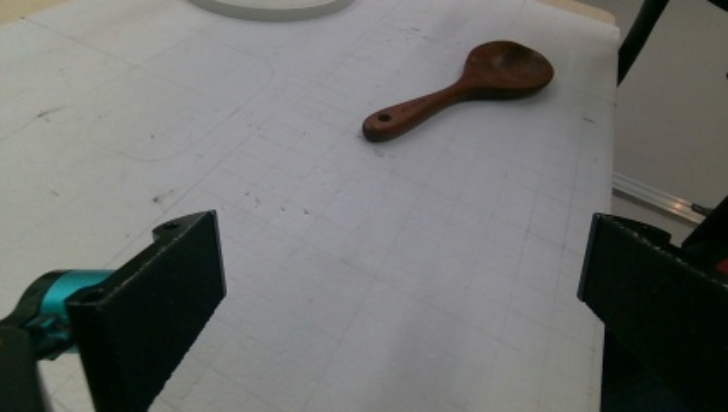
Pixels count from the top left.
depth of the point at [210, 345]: 6.8 in.
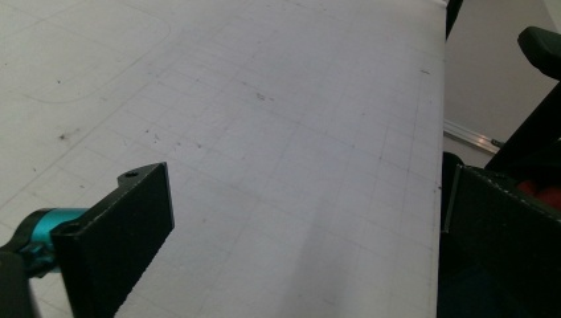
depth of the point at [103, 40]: 10.1 in.
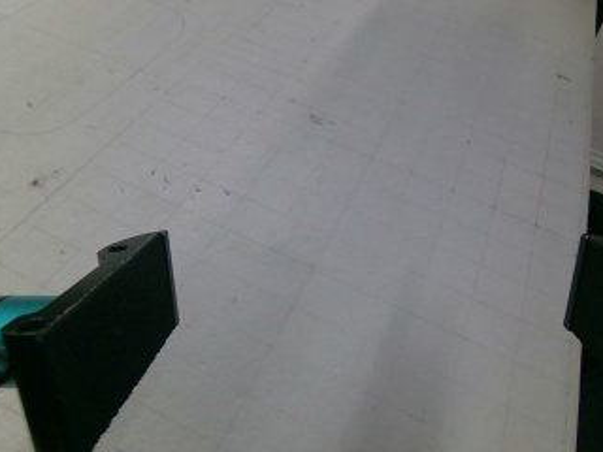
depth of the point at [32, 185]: 7.9 in.
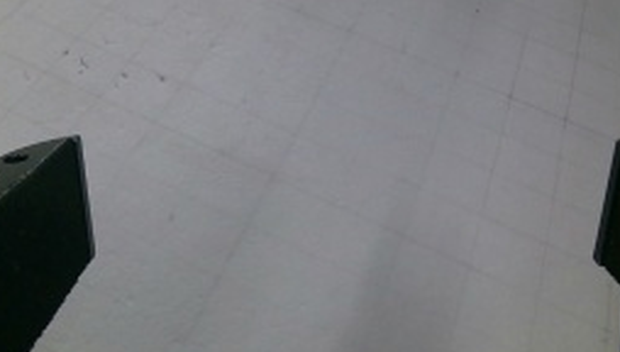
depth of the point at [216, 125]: 7.5 in.
